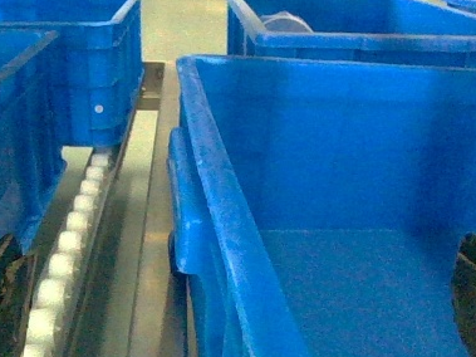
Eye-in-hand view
Find the left/right offset of the blue crate at (344, 177) relative to the tips of the gripper.
=> About 12.3 centimetres to the right, I think.
Robot self-check: advance 20 centimetres in gripper direction; still short of the blue crate at (344, 177)? Return a boolean.
=> true
